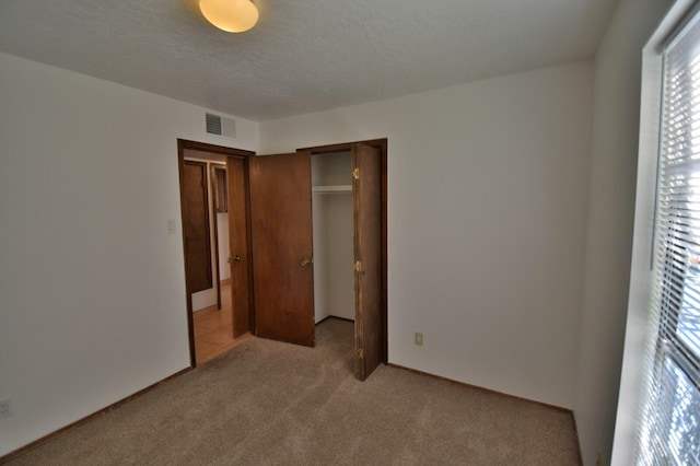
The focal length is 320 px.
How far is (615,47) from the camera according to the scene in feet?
5.15

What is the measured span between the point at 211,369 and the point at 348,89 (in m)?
2.83

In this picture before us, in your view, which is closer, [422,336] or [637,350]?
[637,350]

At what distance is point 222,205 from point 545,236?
4.65 m

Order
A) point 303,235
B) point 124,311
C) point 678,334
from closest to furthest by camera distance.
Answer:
point 678,334
point 124,311
point 303,235

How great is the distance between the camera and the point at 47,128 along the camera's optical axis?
82.9 inches

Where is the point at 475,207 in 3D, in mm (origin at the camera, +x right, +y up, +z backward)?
(1004, 206, -2541)

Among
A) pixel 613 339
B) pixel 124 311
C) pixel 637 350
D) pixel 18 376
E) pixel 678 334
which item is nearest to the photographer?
pixel 678 334

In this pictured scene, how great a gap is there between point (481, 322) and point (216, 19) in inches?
104

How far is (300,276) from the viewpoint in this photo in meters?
3.43

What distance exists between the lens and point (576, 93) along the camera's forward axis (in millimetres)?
2141

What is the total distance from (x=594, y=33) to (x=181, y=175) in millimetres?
3183

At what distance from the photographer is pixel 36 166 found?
2.07 meters

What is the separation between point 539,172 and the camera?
229 centimetres

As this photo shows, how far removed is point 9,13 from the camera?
5.01 feet

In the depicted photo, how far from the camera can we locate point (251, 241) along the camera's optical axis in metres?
3.69

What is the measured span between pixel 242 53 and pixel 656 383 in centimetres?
251

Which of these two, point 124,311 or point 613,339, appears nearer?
point 613,339

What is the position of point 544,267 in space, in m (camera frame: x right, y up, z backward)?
(1.42, -0.25, -2.32)

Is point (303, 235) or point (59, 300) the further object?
point (303, 235)

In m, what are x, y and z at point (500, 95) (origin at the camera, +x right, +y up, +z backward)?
(1.13, 1.03, -2.39)

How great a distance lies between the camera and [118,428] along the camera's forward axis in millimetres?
2238

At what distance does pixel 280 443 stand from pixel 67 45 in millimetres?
2745
